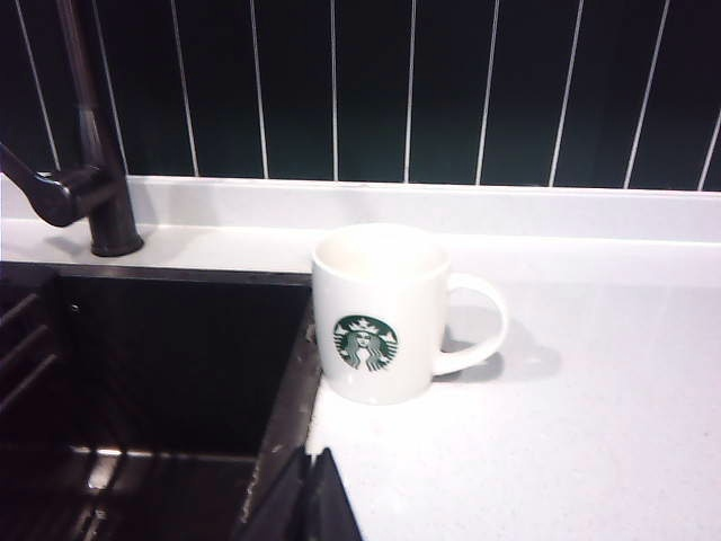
- whats closer to the camera the mug located at <382, 317> or the sink located at <170, 373>
a: the mug
b: the sink
- a
- Who is nearer to the camera, point <296, 277> or point <356, 510>?
a: point <356, 510>
b: point <296, 277>
- a
- Where along the depth axis is point <161, 78>, counting from the camera?
a: 105.8 cm
b: 26.3 cm
c: 52.7 cm
- c
